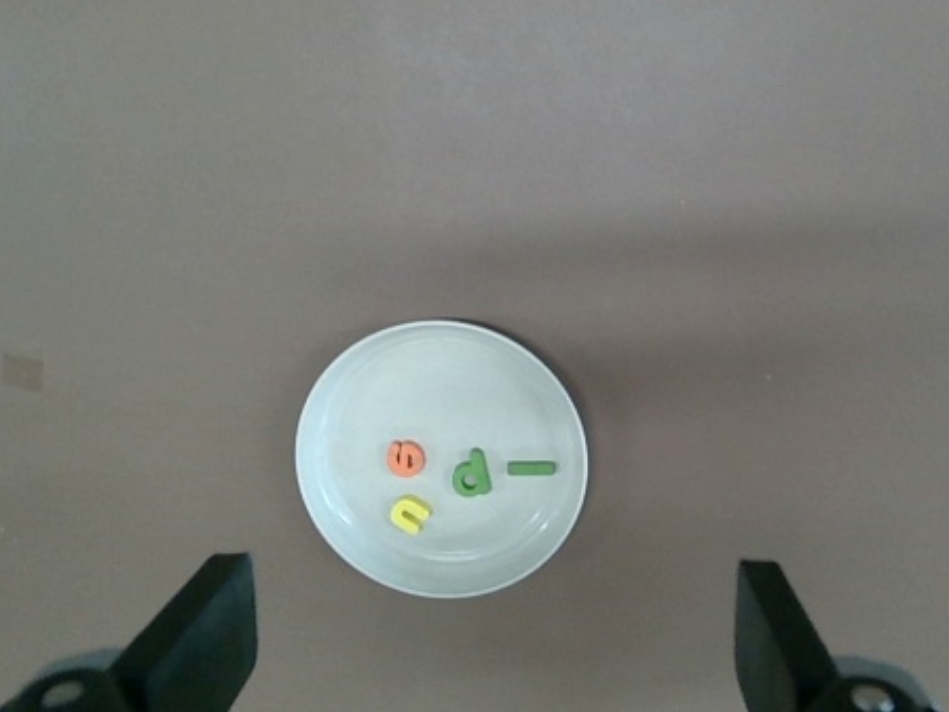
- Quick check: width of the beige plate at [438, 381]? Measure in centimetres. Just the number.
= 19.9
